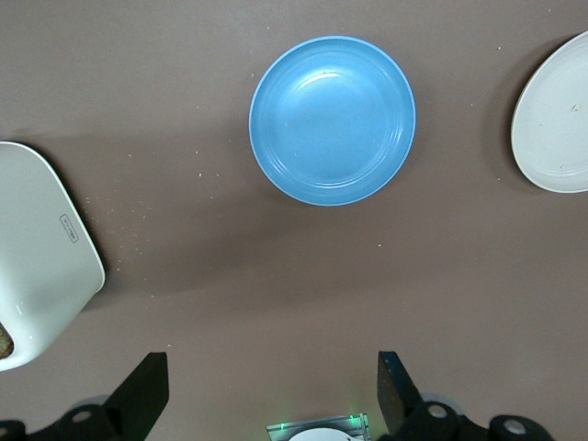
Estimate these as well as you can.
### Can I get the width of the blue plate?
Around 20.0 centimetres across.

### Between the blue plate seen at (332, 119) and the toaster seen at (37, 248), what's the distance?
Around 36.8 centimetres, point to point.

